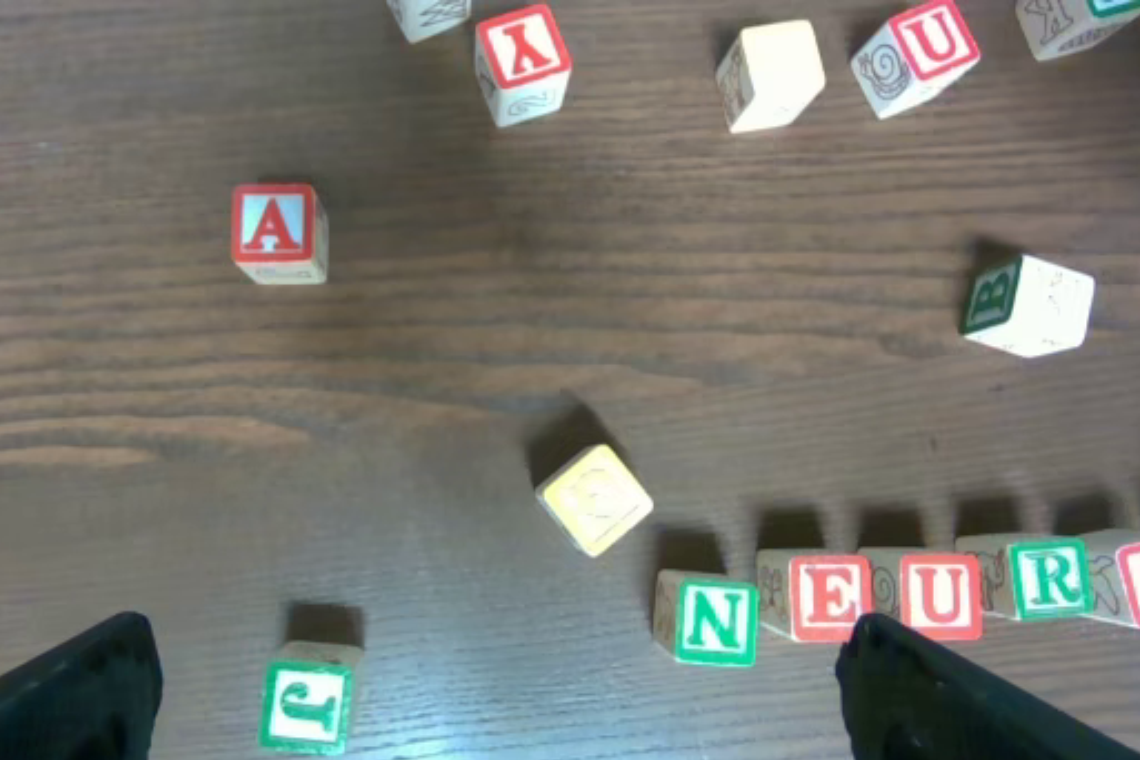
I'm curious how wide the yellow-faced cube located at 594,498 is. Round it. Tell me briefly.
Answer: Maybe 3 centimetres.
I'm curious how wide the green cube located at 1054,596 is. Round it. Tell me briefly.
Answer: Maybe 3 centimetres.
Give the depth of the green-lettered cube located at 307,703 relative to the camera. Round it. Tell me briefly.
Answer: Depth: 25 centimetres.
